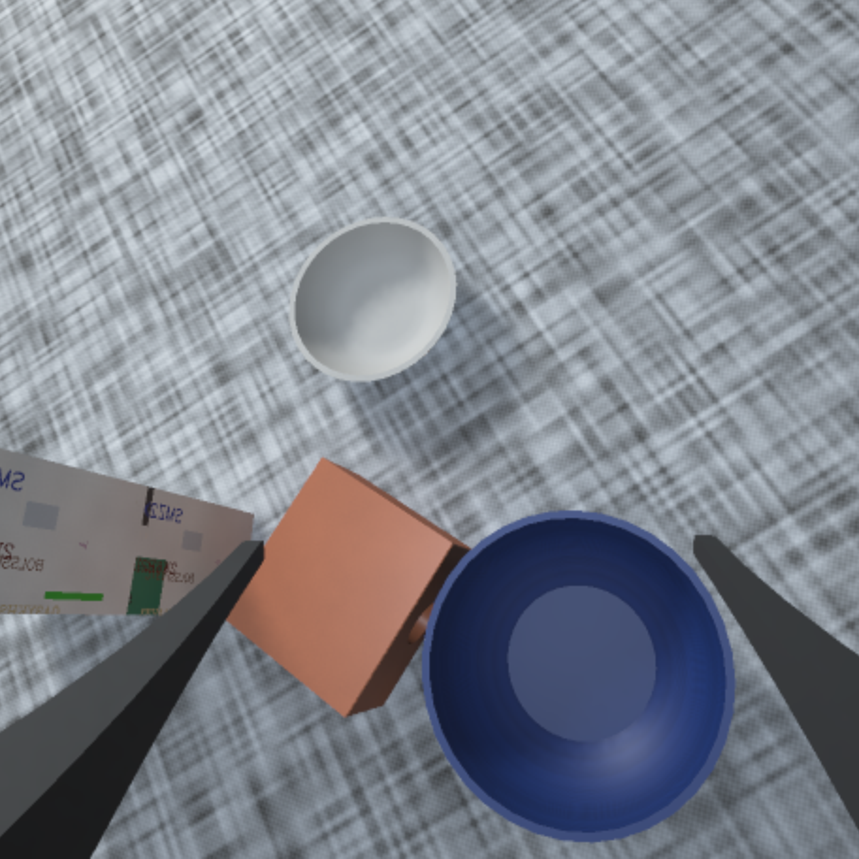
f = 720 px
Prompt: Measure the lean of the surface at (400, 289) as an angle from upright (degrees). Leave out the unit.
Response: 90

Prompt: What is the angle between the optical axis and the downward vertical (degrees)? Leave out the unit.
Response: 23

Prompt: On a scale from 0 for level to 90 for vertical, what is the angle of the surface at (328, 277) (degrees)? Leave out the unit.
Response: 48

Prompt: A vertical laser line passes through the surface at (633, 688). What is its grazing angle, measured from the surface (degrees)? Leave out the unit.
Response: 90

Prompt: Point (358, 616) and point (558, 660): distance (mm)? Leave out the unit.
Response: 83

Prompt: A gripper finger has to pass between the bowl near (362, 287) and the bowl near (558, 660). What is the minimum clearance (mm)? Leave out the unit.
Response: 89

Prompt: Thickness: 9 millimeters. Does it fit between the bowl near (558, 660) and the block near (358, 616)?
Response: nope

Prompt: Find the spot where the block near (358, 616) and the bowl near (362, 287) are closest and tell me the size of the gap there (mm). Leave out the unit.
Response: 39

